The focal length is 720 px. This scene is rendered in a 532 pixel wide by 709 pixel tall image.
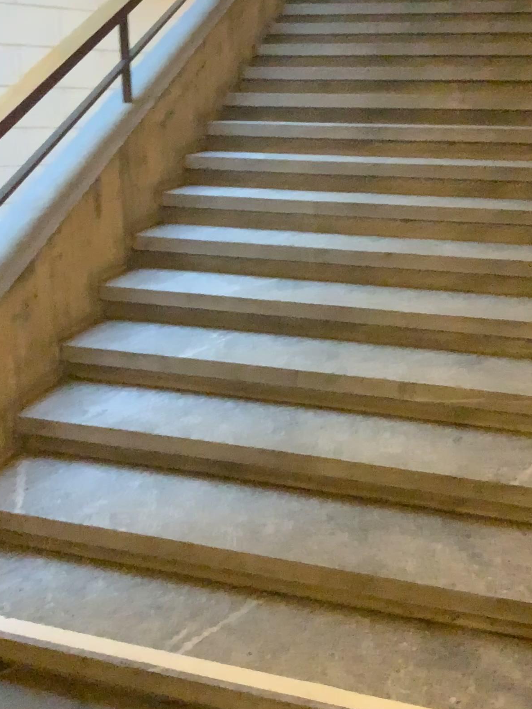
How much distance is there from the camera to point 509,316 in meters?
2.69

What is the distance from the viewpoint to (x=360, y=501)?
2.28 m

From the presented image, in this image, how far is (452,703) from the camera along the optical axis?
1717 millimetres

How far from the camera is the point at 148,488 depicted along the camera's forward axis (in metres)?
2.34

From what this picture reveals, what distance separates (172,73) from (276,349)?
1.72 metres

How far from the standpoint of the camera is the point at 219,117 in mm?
4032

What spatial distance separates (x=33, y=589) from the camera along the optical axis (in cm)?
209

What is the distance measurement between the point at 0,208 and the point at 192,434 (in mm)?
1092

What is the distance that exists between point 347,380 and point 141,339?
83 cm

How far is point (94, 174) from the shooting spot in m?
2.93

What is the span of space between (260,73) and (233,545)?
3252 mm

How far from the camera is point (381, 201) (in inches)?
132

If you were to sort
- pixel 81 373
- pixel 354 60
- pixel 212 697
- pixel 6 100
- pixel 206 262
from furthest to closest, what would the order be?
pixel 354 60 → pixel 206 262 → pixel 81 373 → pixel 6 100 → pixel 212 697

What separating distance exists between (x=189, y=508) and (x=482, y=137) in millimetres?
2573

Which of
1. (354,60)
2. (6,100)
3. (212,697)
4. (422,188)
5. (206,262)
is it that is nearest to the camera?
(212,697)

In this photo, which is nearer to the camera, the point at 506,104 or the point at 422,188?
the point at 422,188

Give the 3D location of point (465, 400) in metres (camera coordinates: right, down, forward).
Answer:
(0.67, 0.15, 2.41)

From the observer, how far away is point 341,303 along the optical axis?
2.85 m

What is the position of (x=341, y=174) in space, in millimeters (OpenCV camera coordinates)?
(371, -891, 3521)

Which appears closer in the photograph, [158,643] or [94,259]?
[158,643]

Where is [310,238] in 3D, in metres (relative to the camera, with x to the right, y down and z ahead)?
(0.20, -0.52, 3.21)

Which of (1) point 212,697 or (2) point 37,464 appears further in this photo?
(2) point 37,464

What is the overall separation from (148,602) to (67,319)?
3.97 ft
